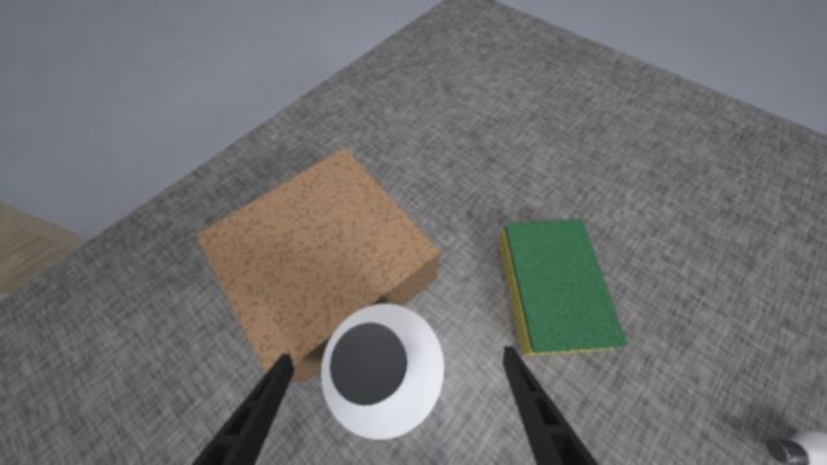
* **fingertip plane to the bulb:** 3.5 cm
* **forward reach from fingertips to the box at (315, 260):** 10.3 cm
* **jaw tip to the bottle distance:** 1.0 cm
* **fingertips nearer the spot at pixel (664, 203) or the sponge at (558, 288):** the sponge at (558, 288)
